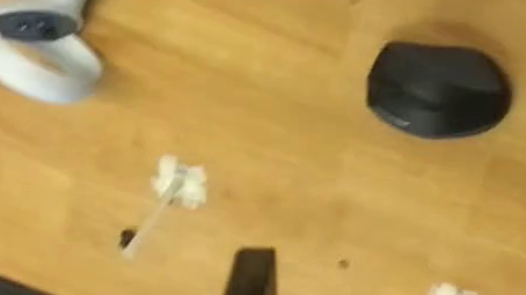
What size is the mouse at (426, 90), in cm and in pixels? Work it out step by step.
Real size ≈ 10.3 cm
Opposite edges: (368, 85), (511, 98)
Apparent size = √((511 - 368)² + (98 - 85)²) = 144 px
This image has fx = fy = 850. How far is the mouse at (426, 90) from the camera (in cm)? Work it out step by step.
Depth = focal length × real size / apparent size = 850 × 10.3 / 144 = 60.8 cm
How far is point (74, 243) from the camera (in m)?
0.78
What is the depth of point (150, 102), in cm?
69.0
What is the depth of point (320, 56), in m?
0.64
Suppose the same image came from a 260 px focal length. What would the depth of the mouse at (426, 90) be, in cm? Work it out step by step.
Depth = focal length × real size / apparent size = 260 × 10.3 / 144 = 18.6 cm
